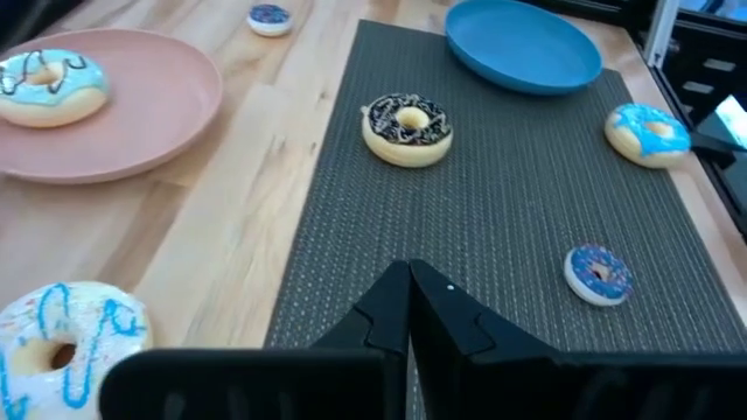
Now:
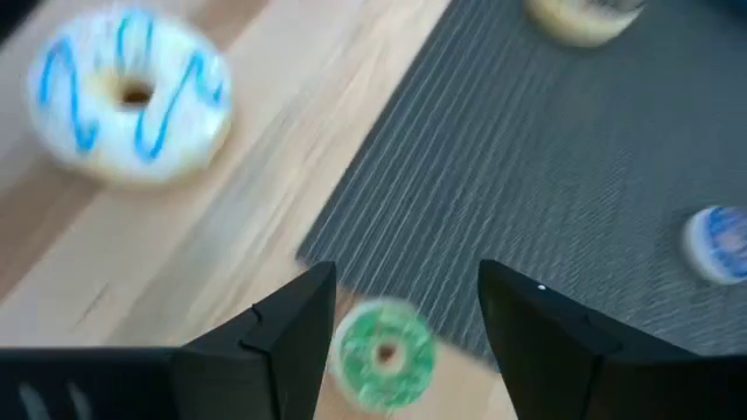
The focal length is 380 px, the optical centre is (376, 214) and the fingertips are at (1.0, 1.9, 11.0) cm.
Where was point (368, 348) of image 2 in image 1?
out of view
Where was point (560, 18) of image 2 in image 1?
[400, 153]
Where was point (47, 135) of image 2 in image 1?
out of view
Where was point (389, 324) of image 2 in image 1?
out of view
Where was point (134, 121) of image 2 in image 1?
[61, 379]
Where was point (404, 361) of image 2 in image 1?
out of view
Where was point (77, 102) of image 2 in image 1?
[7, 382]
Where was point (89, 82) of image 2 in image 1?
[16, 360]
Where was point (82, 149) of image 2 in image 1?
out of view
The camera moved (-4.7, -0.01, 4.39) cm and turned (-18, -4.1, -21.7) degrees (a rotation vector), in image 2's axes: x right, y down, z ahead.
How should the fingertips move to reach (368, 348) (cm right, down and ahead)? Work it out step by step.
In image 1: out of view, so can't triangulate
Depth ~ 17.7 cm
Right of the camera = (x - centre x) * depth / focal length = (368 - 376) * 17.7 / 380 = -0.4 cm
Down from the camera = (y - centre y) * depth / focal length = (348 - 214) * 17.7 / 380 = 6.2 cm
Offset = (right, down, depth) - fingertips = (-0.4, 6.2, 17.7) - (1.0, 1.9, 11.0) = (-1.4, 4.3, 6.7) cm
Between the fingers? no
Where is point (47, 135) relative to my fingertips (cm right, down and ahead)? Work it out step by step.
In image 1: out of view, so can't triangulate
Depth ~ 15.6 cm
Right of the camera ~ -13.7 cm
Down from the camera ~ -3.3 cm
Offset = (right, down, depth) - fingertips = (-13.7, -3.3, 15.6) - (1.0, 1.9, 11.0) = (-14.7, -5.2, 4.6) cm
Between the fingers? no
